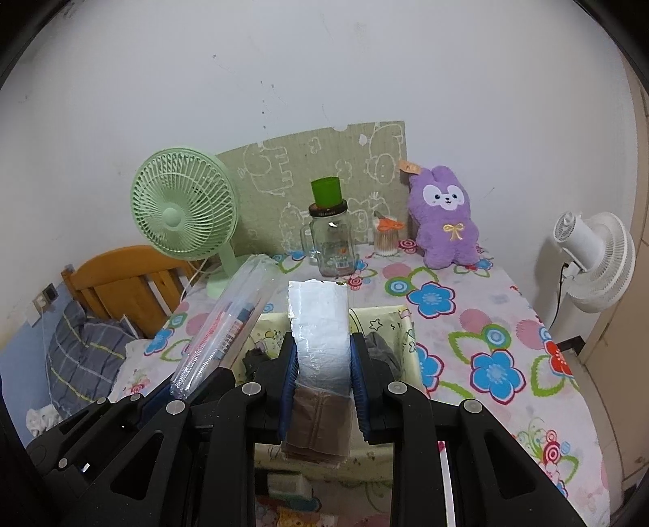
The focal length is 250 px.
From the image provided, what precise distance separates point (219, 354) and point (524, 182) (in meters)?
0.742

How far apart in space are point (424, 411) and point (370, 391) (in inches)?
0.80

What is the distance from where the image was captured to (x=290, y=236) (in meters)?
0.617

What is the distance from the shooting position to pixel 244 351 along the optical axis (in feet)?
0.902

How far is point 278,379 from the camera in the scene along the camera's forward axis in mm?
84

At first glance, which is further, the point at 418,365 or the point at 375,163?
the point at 375,163

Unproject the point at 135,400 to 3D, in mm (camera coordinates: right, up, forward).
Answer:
(-98, -65, 92)

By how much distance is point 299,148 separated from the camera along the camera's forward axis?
0.498 meters

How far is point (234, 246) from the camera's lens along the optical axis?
642 mm

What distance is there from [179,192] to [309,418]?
0.379 m

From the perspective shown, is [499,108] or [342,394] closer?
[342,394]

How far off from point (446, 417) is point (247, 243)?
0.633 meters

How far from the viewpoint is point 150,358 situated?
0.374 m

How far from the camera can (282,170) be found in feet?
1.732

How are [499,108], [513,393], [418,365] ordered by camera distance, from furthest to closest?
[499,108] > [513,393] > [418,365]

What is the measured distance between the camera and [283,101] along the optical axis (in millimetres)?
439

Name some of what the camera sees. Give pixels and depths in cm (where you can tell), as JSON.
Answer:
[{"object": "glass handled jar", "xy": [330, 244]}, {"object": "flat packet", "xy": [320, 328], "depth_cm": 11.1}, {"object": "scuffed white wall", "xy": [325, 73], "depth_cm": 39.8}, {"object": "table", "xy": [508, 345], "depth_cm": 26.9}, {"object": "green panel", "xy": [316, 183], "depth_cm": 41.9}, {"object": "fuzzy purple bunny plush", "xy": [447, 218], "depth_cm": 42.7}]

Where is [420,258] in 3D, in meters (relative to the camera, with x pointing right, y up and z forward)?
(0.208, 0.042, 0.499)
